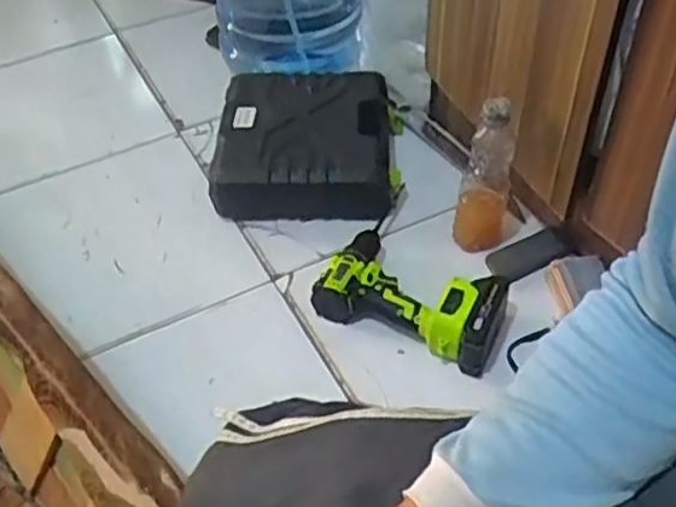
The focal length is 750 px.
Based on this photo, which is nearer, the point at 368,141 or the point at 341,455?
the point at 341,455

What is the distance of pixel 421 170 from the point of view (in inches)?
51.01

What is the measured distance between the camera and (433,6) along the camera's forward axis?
1141mm

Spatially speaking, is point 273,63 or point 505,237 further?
point 273,63

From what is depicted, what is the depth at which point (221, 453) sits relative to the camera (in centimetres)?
56.8

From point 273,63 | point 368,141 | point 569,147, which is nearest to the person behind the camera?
point 569,147

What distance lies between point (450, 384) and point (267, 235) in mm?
352

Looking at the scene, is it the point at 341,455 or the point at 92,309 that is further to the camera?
the point at 92,309

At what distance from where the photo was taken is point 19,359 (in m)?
0.763

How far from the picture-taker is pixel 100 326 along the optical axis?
1003 mm

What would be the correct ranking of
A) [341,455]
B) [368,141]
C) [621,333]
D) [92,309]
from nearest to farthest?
[621,333] < [341,455] < [92,309] < [368,141]

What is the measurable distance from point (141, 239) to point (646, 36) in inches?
27.94

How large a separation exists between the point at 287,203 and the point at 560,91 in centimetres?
40.3

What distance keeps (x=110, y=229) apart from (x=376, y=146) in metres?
0.414

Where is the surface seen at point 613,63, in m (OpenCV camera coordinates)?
(0.294, -0.203, 0.803)

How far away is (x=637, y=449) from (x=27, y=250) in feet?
2.686

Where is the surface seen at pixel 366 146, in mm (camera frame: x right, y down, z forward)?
(43, -162, 1132)

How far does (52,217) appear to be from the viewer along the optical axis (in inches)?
40.90

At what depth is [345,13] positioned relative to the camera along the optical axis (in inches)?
50.72

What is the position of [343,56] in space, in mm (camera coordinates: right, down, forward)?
(9, -346, 1310)

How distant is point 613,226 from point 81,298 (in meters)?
0.690

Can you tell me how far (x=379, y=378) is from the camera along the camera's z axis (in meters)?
0.917

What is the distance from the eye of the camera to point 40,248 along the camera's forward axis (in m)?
1.004
